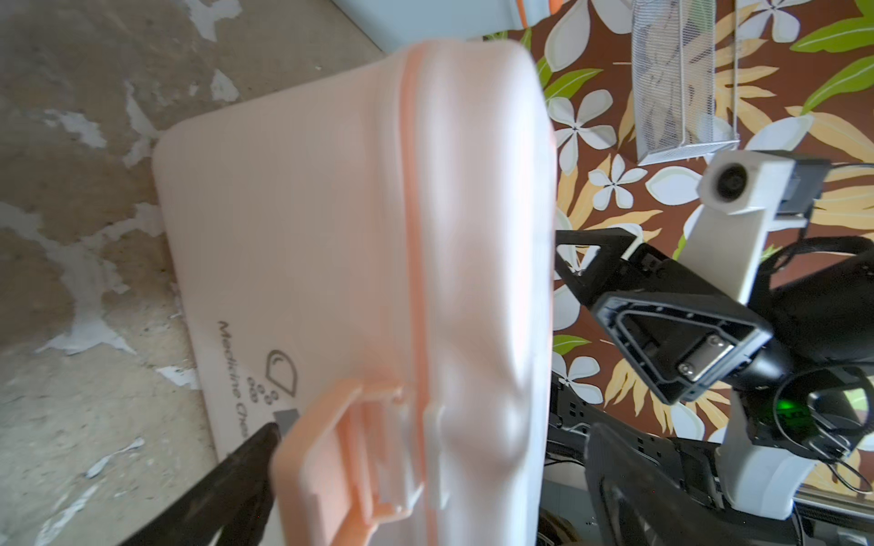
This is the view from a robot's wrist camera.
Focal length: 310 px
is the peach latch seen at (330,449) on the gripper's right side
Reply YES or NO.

NO.

